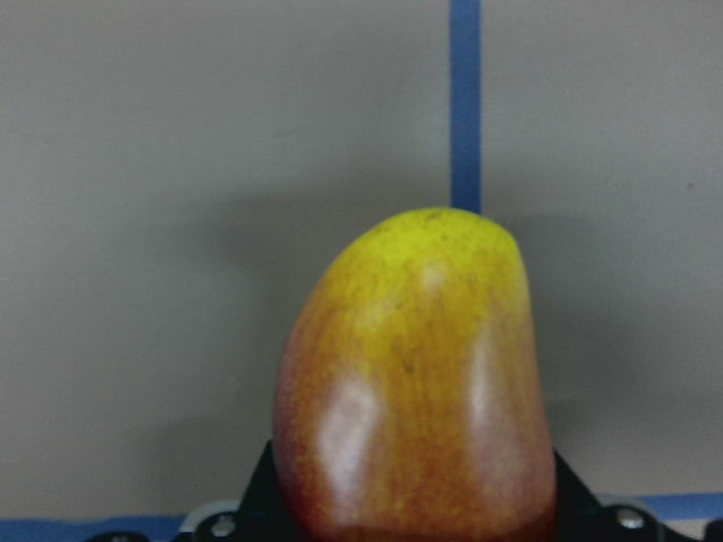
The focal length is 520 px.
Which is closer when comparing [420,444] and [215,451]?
[420,444]

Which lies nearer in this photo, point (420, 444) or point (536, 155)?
point (420, 444)

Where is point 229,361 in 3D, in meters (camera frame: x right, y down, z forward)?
(-0.046, 0.030, 0.180)

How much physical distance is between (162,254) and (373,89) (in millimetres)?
88

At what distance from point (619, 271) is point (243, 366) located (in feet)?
0.438

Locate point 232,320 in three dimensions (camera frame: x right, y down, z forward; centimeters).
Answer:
(-4.5, 1.6, 17.7)

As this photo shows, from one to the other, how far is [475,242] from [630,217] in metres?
0.080

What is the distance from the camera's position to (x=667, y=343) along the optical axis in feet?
0.603

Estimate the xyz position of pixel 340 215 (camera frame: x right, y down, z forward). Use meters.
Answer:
(-0.008, -0.019, 0.172)

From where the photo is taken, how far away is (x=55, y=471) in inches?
7.07

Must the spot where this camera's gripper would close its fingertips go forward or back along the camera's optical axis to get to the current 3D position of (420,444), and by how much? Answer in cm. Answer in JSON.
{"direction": "back", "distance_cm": 4.3}

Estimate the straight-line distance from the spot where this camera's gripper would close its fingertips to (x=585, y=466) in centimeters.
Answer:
7.4

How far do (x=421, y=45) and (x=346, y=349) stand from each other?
105mm

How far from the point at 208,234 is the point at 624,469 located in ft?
0.553

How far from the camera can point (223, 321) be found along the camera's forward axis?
177mm

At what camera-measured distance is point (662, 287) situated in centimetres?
18.2

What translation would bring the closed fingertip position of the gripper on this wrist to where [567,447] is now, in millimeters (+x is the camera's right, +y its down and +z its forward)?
(60, 5, 27)

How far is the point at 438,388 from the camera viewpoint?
0.118 metres

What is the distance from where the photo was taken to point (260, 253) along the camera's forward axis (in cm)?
17.3

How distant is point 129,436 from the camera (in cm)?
18.1

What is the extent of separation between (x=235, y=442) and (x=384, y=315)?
0.304 feet

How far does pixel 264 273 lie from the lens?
0.174 m

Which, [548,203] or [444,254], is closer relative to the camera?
[444,254]

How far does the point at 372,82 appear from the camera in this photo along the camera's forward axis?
0.551 ft

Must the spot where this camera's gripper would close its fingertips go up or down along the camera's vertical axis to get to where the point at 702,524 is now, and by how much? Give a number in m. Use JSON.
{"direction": "down", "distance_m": 0.036}
